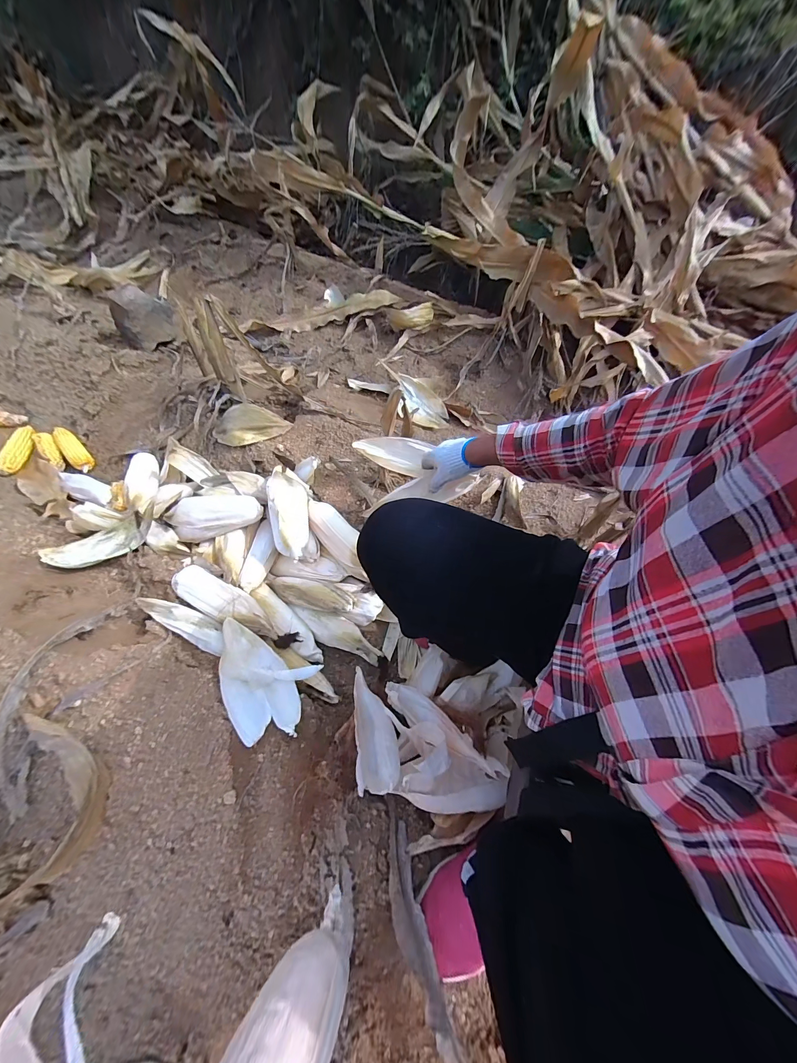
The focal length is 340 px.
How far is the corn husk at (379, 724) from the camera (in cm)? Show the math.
Edges: (359, 667), (364, 795)
Real size ≈ 20.7 cm
Size in the image = sqrt((364 - 359)^2 + (795 - 667)^2) = 128 px
Distance = focal length * real size / size in the image = 340 * 20.7 / 128 = 55.0 cm
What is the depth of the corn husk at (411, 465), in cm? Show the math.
Edges: (353, 443), (477, 480)
Real size ≈ 25.8 cm
Size in the image = sqrt((477 - 353)^2 + (480 - 443)^2) = 129 px
Distance = focal length * real size / size in the image = 340 * 25.8 / 129 = 68.0 cm
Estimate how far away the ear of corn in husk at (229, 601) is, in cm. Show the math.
Edges: (173, 575), (274, 632)
Real size ≈ 22.5 cm
Size in the image = sqrt((274 - 173)^2 + (632 - 575)^2) = 116 px
Distance = focal length * real size / size in the image = 340 * 22.5 / 116 = 65.9 cm
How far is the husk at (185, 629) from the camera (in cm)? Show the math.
Edges: (137, 598), (222, 650)
Real size ≈ 19.1 cm
Size in the image = sqrt((222 - 137)^2 + (650 - 598)^2) = 100 px
Distance = focal length * real size / size in the image = 340 * 19.1 / 100 = 64.9 cm
